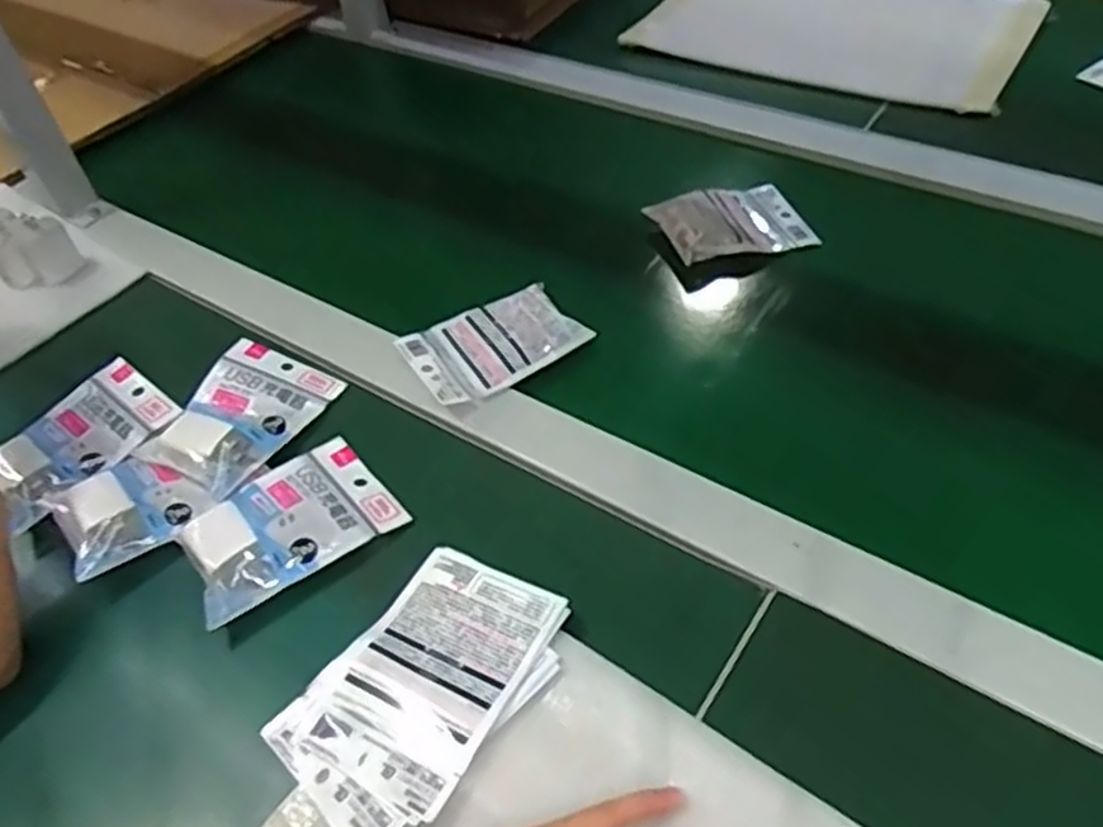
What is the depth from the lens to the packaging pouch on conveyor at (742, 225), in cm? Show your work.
Opposite edges: (642, 210), (820, 243)
Actual span across the view ≈ 16.1 cm
Span in pixels = √((820 - 642)² + (243 - 210)²) = 181 px
Focal length ≈ 860 px
Distance from the camera = focal length × actual span / span in pixels = 860 × 16.1 / 181 = 76.5 cm
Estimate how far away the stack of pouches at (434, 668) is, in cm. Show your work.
Opposite edges: (497, 570), (355, 781)
Actual span across the view ≈ 14.4 cm
Span in pixels = √((497 - 355)² + (781 - 570)²) = 254 px
Distance from the camera = focal length × actual span / span in pixels = 860 × 14.4 / 254 = 48.8 cm
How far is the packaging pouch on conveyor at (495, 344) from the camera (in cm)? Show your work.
Opposite edges: (419, 381), (574, 319)
Actual span across the view ≈ 13.1 cm
Span in pixels = √((574 - 419)² + (381 - 319)²) = 167 px
Distance from the camera = focal length × actual span / span in pixels = 860 × 13.1 / 167 = 67.5 cm
